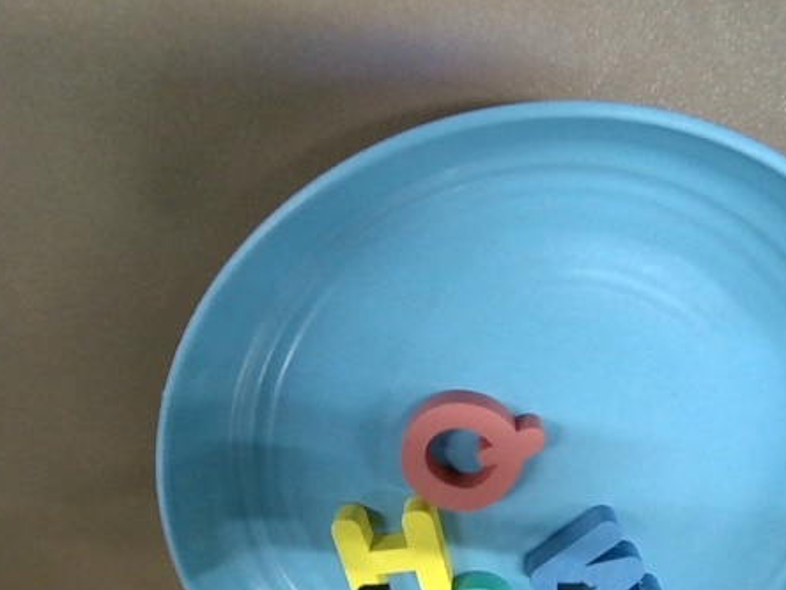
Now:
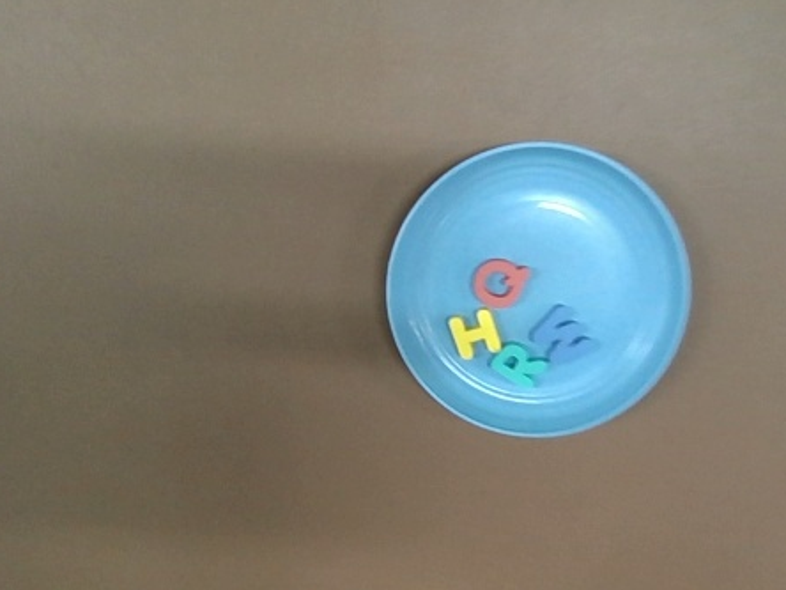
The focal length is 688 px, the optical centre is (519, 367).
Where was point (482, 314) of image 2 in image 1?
[414, 519]
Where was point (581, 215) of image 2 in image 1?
[687, 307]
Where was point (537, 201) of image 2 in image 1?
[583, 262]
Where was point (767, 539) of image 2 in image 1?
out of view
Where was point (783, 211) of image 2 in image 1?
out of view
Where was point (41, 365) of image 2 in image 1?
out of view
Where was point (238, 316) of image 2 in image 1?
out of view
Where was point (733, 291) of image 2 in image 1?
out of view
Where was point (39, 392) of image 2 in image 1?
out of view
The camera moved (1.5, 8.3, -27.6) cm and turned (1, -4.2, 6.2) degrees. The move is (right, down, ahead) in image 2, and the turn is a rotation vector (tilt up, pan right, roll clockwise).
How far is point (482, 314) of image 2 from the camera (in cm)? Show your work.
Match in image 1: (414, 519)
Lens distortion: small
With the camera's turn undone = (414, 519) rotated by (-1, 4.2, -6.2) degrees = (482, 538)
Parallax in y = 538 − 314 = 224 px
Pixels from centre = 538 − 367 = 171 px
Depth = (focal length × move down − pixels from centre × move ahead) / parallax = (688 × 8.3 − 171 × (-27.6)) / 224 = (5710.4 − (-4719.6)) / 224 = 10430 / 224 = 46.6 cm
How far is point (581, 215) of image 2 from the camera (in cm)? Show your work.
Match in image 1: (687, 307)
Lens distortion: small
With the camera's turn undone = (687, 307) rotated by (-1, 4.2, -6.2) degrees = (734, 297)
Parallax in x = 734 − 581 = 153 px
Pixels from centre = 734 − 519 = 215 px
Depth = (focal length × move right − pixels from centre × move ahead) / parallax = (688 × 1.5 − 215 × (-27.6)) / 153 = (1032 − (-5934)) / 153 = 6966 / 153 = 45.5 cm
